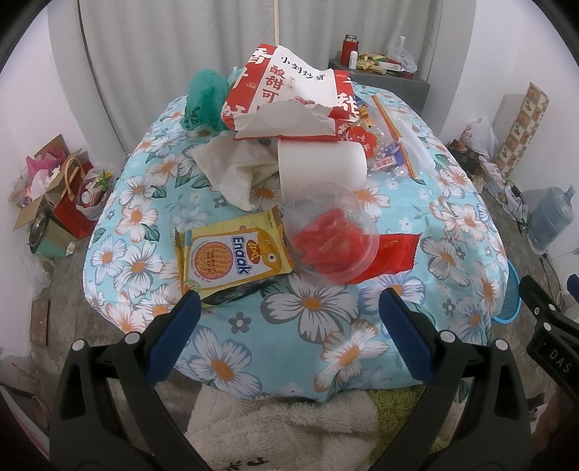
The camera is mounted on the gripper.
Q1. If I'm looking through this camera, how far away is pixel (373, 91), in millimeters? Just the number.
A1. 484

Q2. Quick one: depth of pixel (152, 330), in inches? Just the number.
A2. 3

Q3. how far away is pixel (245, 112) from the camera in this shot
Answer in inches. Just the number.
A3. 9

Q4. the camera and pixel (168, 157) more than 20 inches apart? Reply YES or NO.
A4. NO

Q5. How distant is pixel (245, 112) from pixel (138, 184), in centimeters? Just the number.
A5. 18

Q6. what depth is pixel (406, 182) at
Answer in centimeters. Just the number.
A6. 26

